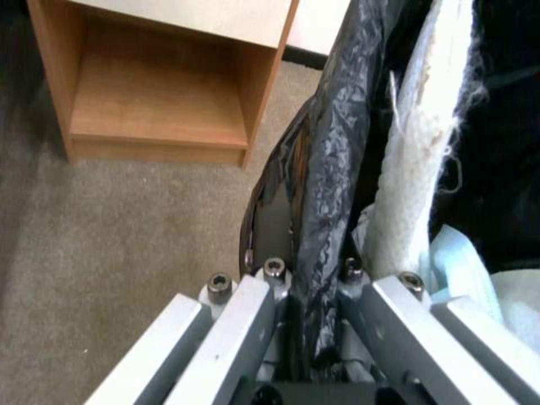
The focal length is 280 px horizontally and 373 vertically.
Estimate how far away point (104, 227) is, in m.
0.559
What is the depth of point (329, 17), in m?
0.977
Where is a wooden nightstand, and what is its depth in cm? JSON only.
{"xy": [158, 79], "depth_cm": 67.4}
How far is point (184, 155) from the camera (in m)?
0.662
